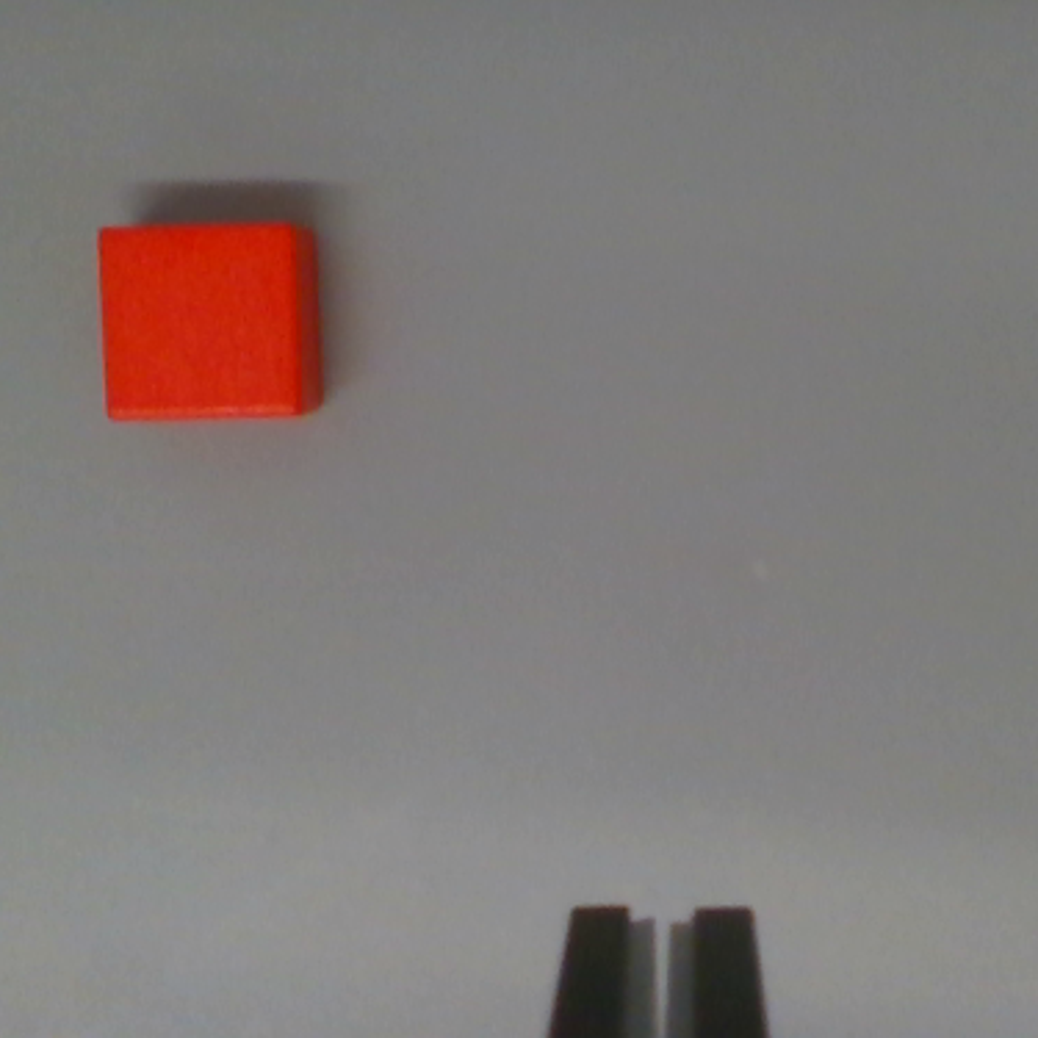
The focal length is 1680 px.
The distance from the camera to the red block is 0.39 metres.
The breadth of the red block is about 0.05 metres.
